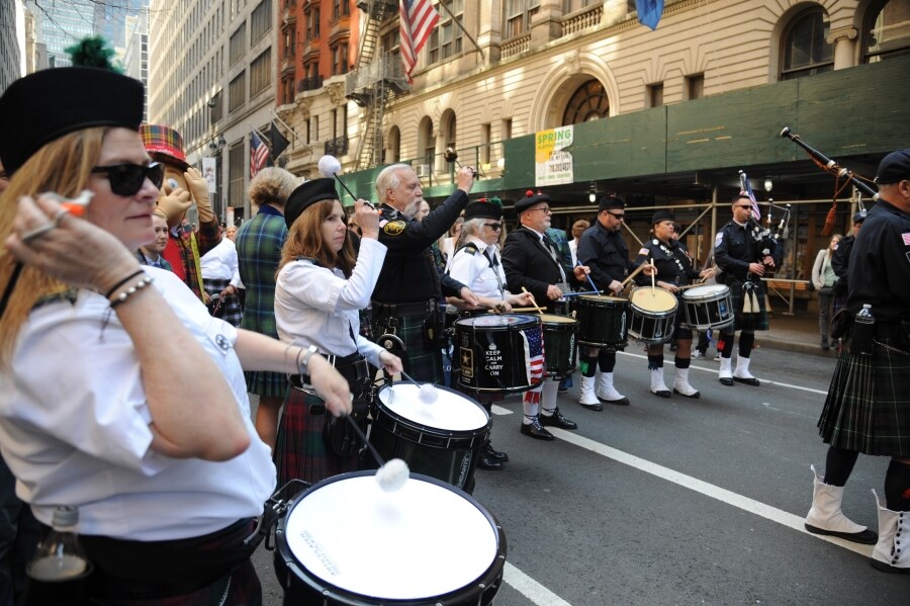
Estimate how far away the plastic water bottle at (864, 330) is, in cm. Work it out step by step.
Endpoints: (866, 304), (860, 355)
Physical span: about 27.7 cm
Span in pixels = sqrt((866 - 860)^2 + (355 - 304)^2) = 51 px
Focal length: about 640 px
Depth = focal length * physical span / span in pixels = 640 * 27.7 / 51 = 347.6 cm
